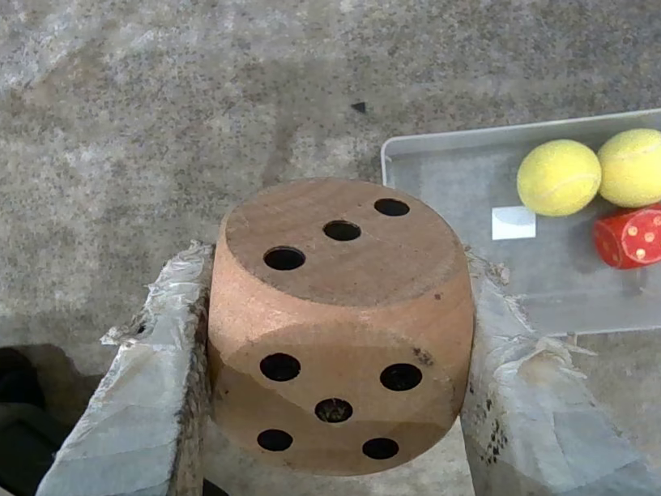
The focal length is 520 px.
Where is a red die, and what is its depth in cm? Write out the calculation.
Location: (635, 237)
Edge pixels: (631, 210), (641, 267)
Size in the image = sqrt((641 - 631)^2 + (267 - 210)^2) = 58 px
True size ≈ 5.0 cm
Distance = focal length * true size / size in the image = 520 * 5.0 / 58 = 44.8 cm
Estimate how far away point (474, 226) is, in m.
0.49
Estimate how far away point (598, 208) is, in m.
0.48
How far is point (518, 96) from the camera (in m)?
0.47
